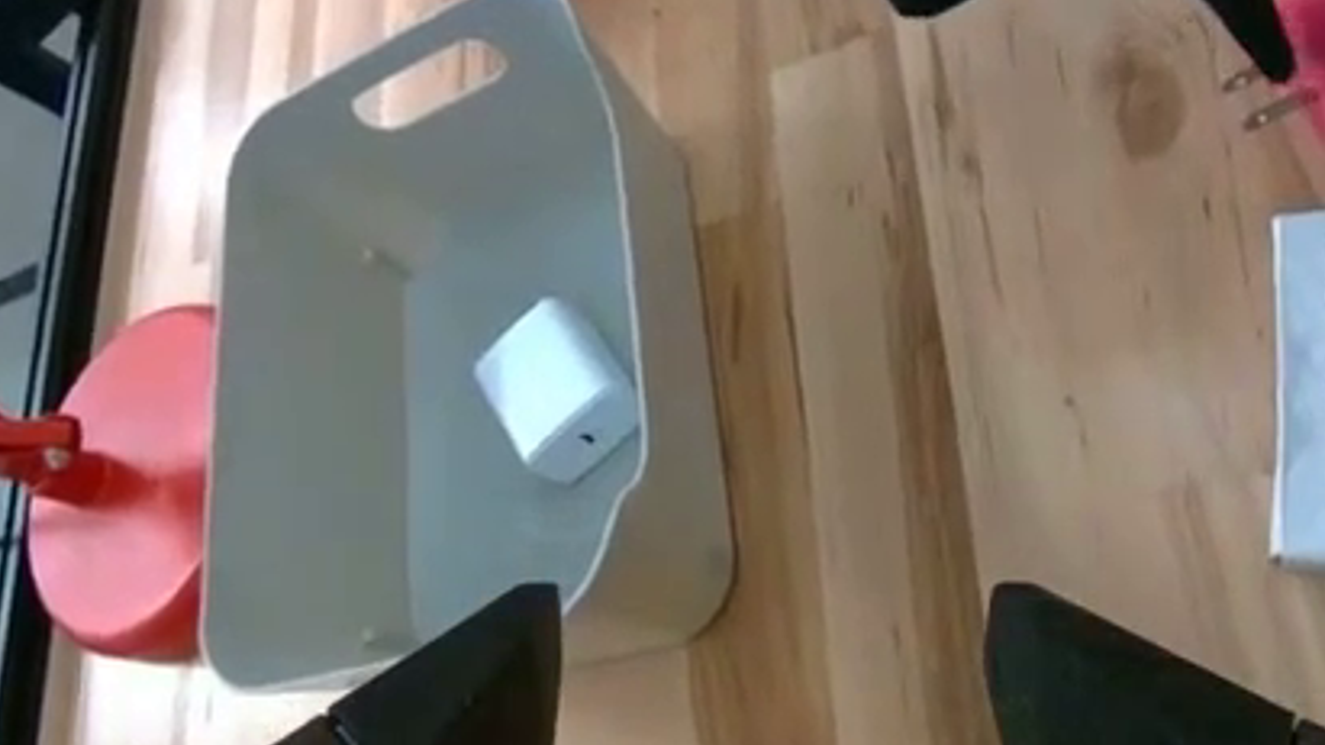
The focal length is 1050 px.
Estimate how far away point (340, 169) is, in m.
0.368
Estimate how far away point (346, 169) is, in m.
0.369
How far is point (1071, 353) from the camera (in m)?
0.283
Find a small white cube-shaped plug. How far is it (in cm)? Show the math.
Pixel: (556, 395)
Opposite edges: (507, 334), (608, 455)
Apparent size = √((608 − 507)² + (455 − 334)²) = 158 px
Actual size ≈ 5.1 cm
Depth = focal length × actual size ÷ apparent size = 1050 × 5.1 ÷ 158 = 33.9 cm
